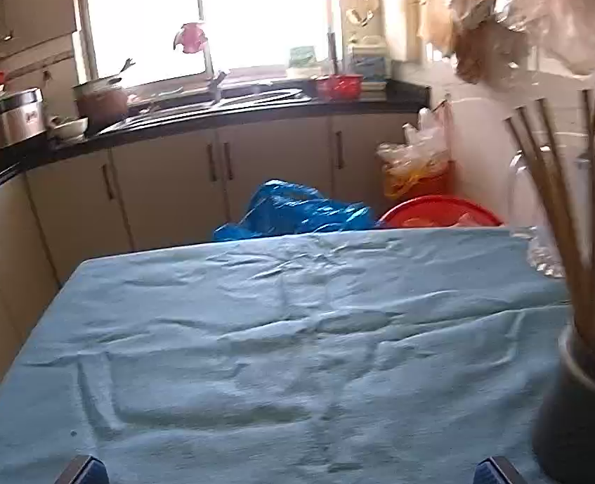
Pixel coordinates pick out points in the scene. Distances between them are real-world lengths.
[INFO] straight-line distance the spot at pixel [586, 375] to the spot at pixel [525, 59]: 819 mm.
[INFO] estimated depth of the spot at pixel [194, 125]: 1350 mm.
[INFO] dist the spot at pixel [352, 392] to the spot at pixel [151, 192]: 1265 mm.
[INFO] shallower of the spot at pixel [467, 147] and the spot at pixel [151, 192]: The spot at pixel [467, 147].
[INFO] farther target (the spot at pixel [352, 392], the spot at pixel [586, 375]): The spot at pixel [352, 392].
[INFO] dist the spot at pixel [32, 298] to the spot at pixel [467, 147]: 1475 mm.
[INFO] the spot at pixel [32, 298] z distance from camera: 1310 mm.
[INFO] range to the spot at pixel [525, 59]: 777 mm.
